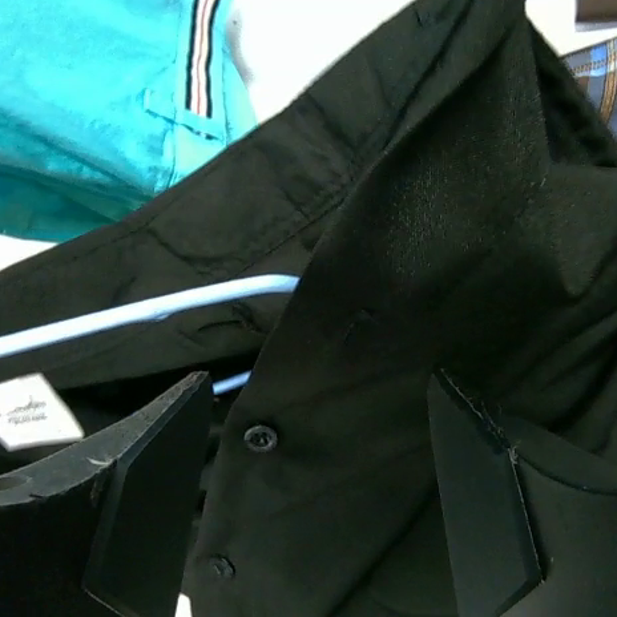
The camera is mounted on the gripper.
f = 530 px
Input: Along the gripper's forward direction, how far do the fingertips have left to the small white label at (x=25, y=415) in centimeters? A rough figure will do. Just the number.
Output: 1
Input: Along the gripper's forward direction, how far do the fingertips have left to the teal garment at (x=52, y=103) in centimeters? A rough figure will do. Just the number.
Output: 15
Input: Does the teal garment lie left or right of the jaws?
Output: left
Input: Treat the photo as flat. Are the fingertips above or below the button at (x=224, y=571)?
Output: above
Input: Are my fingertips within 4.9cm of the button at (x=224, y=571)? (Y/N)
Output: N
